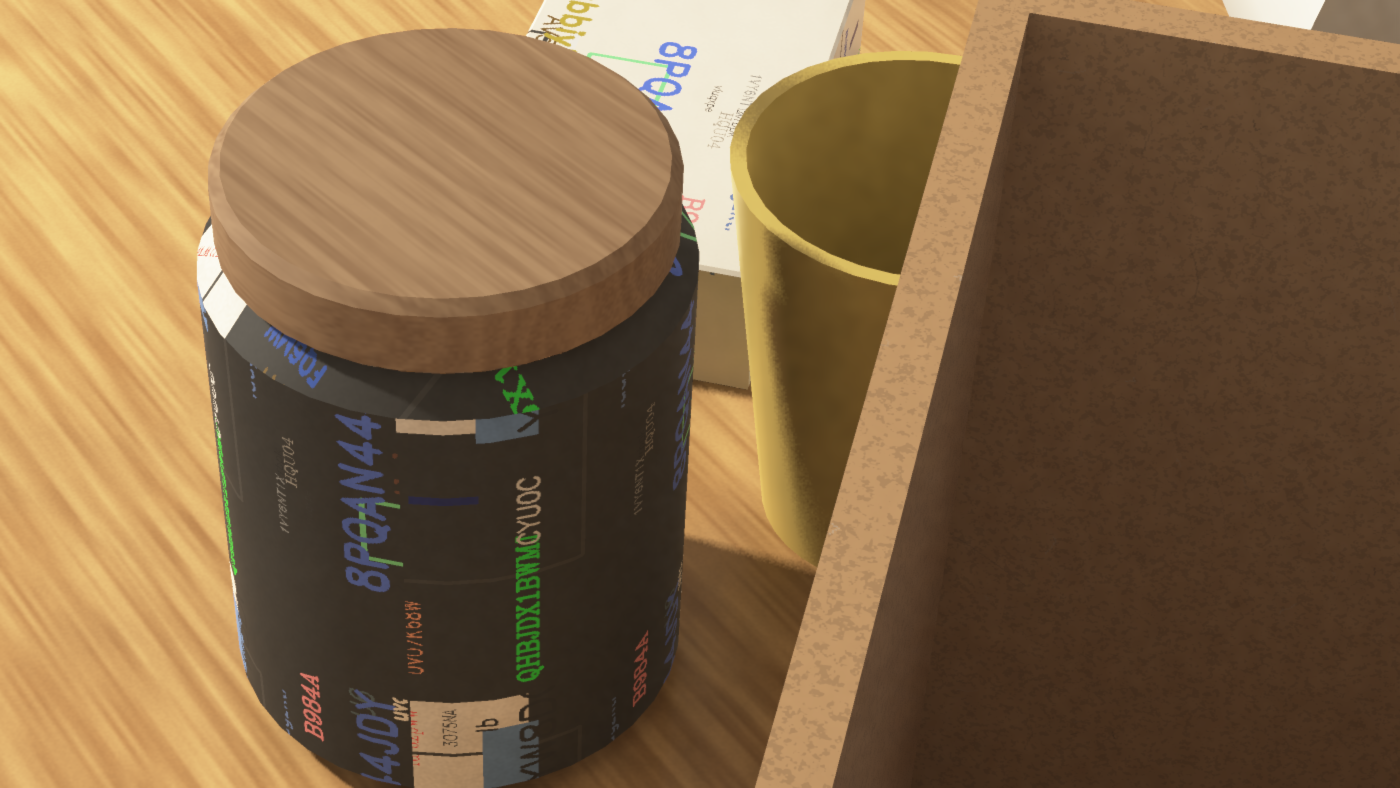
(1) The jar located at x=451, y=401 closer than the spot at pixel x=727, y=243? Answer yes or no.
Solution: Yes.
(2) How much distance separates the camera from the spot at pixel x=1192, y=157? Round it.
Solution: Approximately 35 cm.
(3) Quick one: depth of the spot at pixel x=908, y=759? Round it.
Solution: Approximately 42 cm.
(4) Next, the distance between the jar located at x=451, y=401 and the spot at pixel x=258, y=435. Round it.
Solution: Approximately 4 cm.
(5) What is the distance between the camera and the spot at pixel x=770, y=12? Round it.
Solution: Approximately 59 cm.
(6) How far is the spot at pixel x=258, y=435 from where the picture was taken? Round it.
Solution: Approximately 41 cm.
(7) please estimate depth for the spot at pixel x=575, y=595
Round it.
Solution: Approximately 42 cm.
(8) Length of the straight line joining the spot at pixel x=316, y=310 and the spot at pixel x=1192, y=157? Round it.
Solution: Approximately 13 cm.
